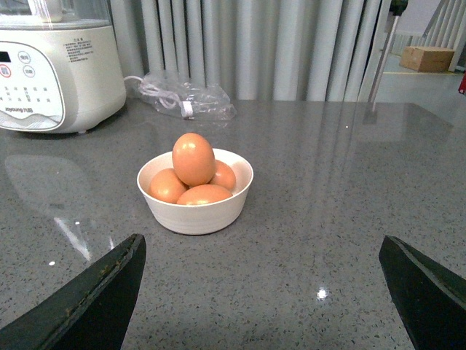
distance from the egg at pixel (193,157) to the white bowl at pixel (202,219): 6 centimetres.
the egg at pixel (193,157) measured width: 4 centimetres.
